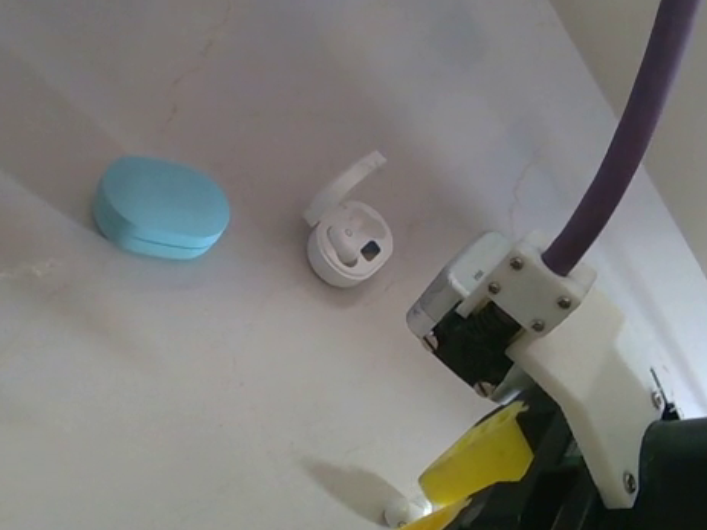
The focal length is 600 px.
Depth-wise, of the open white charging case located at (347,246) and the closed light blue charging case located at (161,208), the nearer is the closed light blue charging case.
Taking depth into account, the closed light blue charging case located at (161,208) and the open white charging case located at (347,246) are 104mm apart.
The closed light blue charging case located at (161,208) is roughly 58mm across.
